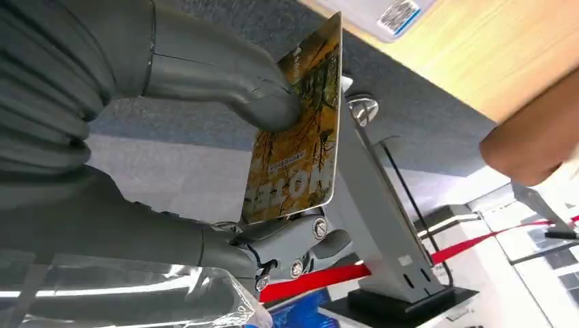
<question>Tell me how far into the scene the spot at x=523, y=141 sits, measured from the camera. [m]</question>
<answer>about 0.473m</answer>
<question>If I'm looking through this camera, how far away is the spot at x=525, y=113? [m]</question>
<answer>about 0.473m</answer>
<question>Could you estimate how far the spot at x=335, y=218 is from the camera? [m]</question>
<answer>about 1.144m</answer>
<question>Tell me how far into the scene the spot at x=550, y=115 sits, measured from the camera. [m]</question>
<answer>about 0.446m</answer>
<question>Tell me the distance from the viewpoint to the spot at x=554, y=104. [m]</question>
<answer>about 0.443m</answer>
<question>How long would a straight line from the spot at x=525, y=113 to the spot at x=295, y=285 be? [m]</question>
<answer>about 0.668m</answer>
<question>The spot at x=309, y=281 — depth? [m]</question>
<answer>about 0.871m</answer>
